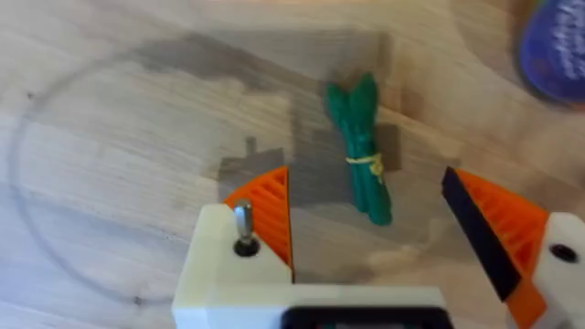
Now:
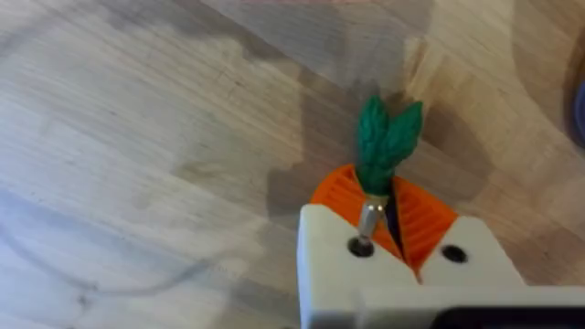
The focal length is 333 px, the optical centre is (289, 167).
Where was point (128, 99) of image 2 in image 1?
[160, 119]
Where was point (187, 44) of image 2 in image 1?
[200, 69]
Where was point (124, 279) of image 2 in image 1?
[171, 275]
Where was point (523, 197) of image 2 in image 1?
[504, 153]
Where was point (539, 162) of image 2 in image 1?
[510, 119]
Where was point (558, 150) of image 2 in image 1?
[524, 106]
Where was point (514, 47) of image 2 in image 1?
[460, 27]
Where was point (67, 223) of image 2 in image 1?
[120, 230]
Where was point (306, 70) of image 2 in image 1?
[295, 74]
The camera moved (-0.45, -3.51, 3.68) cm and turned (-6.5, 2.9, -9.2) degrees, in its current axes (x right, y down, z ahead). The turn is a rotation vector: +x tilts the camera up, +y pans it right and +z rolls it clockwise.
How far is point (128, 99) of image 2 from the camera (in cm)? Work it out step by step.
In image 1: (160, 119)
Lens distortion: small
Without the rotation = (160, 119) rotated by (6.5, -2.9, 9.2) degrees = (149, 56)
Parallax in y = 56 - 99 = -43 px
Pixels from centre = 56 - 167 = -111 px
Depth = (focal length × move down - pixels from centre × move ahead) / parallax = (333 × (-3.51) - (-111) × 3.68) / (-43) = (-1168.83 - (-408.48)) / (-43) = -760.35 / (-43) = 17.7 cm
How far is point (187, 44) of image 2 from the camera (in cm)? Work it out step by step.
In image 1: (200, 69)
Lens distortion: small
Without the rotation = (200, 69) rotated by (6.5, -2.9, 9.2) degrees = (198, 9)
Parallax in y = 9 - 44 = -35 px
Pixels from centre = 9 - 167 = -158 px
Depth = (focal length × move down - pixels from centre × move ahead) / parallax = (333 × (-3.51) - (-158) × 3.68) / (-35) = (-1168.83 - (-581.44)) / (-35) = -587.39 / (-35) = 16.8 cm
